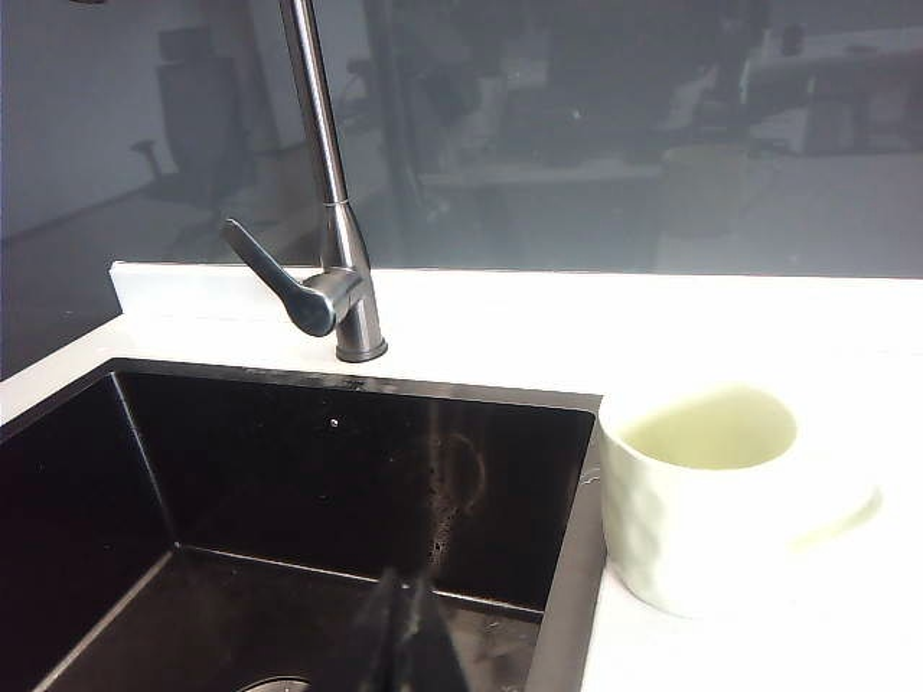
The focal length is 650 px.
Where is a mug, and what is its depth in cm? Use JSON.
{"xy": [729, 482], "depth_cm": 26.7}
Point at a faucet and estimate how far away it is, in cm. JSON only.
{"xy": [335, 299], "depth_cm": 52.7}
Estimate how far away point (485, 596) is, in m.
0.581
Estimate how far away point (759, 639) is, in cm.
30.0
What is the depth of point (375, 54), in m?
0.560
